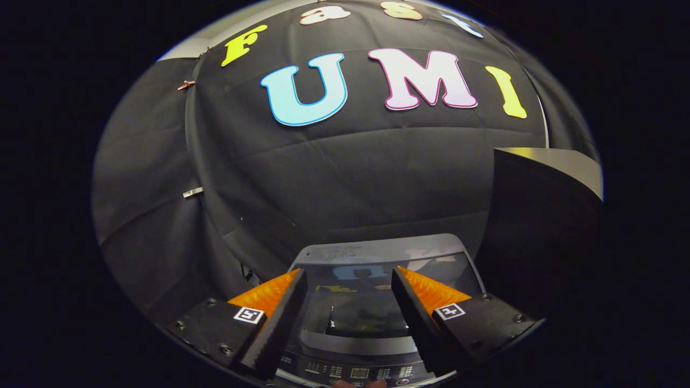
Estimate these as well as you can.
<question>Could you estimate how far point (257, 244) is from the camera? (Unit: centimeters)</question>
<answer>80 cm</answer>
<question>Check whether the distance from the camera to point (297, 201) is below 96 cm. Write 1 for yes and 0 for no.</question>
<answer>1</answer>
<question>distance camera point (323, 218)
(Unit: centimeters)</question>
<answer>68 cm</answer>
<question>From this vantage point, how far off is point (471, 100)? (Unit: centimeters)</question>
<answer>41 cm</answer>
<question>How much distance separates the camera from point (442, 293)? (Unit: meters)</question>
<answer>0.09 m</answer>
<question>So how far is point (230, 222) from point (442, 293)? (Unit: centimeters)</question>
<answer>93 cm</answer>
